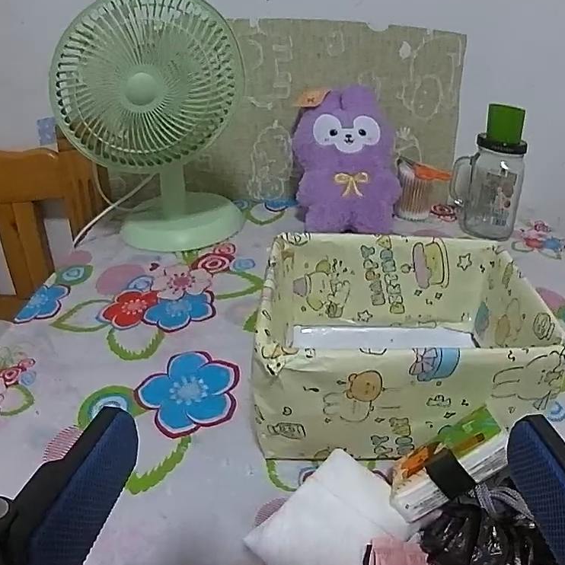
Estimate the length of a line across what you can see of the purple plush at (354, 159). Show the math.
Real span: about 12.6 cm
Edges: (300, 164), (392, 157)
Span in the image = sqrt((392 - 300)^2 + (164 - 157)^2) = 92 px
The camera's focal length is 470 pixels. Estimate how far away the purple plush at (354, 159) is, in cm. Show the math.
Distance from the camera = focal length * real span / span in the image = 470 * 12.6 / 92 = 64.4 cm
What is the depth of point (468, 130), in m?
0.70
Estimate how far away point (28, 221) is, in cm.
69.0
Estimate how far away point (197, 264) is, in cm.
53.9
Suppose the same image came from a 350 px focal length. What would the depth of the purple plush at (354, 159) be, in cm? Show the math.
Distance from the camera = focal length * real span / span in the image = 350 * 12.6 / 92 = 47.9 cm
